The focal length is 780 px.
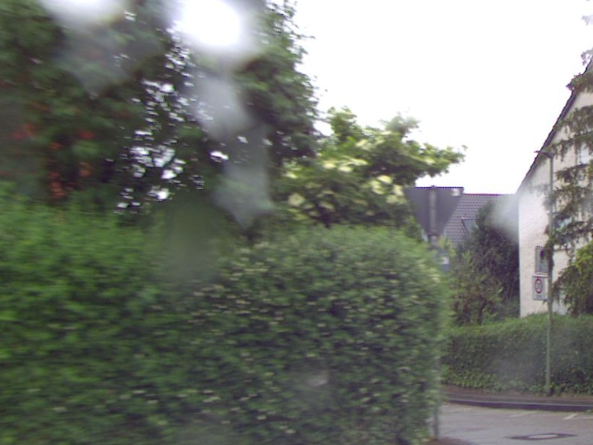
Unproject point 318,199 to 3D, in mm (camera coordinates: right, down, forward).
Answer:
(292, -272, 9885)

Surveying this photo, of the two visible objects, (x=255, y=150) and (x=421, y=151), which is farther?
(x=421, y=151)

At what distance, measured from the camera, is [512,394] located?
776 inches

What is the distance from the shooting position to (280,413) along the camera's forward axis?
6.98 meters

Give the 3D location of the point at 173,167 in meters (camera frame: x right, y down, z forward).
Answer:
(-1.19, -0.50, 7.99)

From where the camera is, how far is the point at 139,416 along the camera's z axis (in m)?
6.26

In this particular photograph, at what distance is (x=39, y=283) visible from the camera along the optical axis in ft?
19.0

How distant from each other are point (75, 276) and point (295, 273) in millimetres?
1980

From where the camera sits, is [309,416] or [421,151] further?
[421,151]

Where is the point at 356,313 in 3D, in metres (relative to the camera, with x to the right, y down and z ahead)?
(0.58, 0.84, 7.45)

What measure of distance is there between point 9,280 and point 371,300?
3.30 meters

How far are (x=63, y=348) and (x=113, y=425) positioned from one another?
29.0 inches

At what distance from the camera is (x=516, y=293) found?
3209 cm

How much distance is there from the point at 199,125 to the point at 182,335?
1798 mm

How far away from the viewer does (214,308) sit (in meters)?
6.62

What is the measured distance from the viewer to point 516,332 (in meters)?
21.0

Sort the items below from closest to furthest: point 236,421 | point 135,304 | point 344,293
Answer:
point 135,304 → point 236,421 → point 344,293

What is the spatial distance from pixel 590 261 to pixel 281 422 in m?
15.8

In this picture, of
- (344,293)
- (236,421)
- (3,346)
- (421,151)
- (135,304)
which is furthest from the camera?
(421,151)

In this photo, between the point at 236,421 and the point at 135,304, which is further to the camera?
the point at 236,421

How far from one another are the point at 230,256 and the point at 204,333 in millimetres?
674

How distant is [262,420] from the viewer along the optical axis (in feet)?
22.6

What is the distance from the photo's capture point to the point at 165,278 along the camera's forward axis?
20.9 feet
